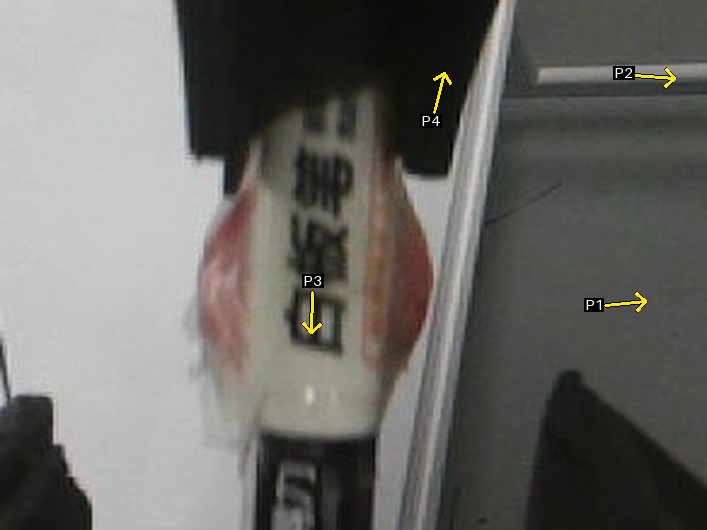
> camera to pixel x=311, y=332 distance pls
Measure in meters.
0.13 m.
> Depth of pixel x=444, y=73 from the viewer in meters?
0.12 m.
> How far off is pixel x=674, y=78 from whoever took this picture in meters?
1.37 m.
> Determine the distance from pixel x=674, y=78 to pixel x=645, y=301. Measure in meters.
0.27 m.
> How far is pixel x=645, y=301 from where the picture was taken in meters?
1.29 m.
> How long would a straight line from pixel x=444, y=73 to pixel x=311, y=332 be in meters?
0.03 m.
